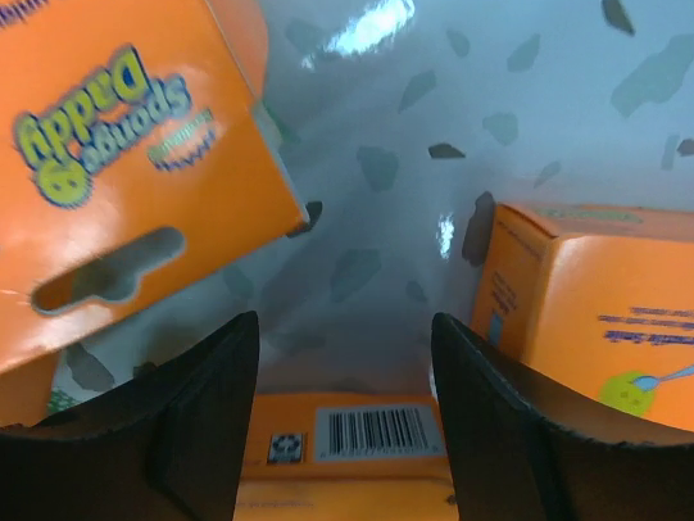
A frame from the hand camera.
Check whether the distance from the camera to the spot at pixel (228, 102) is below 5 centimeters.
Nope.
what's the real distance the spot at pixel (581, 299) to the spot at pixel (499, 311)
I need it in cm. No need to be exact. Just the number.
3
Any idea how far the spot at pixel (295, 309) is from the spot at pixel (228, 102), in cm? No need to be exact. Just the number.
9
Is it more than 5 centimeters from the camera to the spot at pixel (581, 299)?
Yep.
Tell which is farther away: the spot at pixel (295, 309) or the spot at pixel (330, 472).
spot at pixel (295, 309)
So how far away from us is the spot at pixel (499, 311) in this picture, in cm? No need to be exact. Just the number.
14
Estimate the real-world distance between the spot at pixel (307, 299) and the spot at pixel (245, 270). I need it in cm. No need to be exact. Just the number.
2
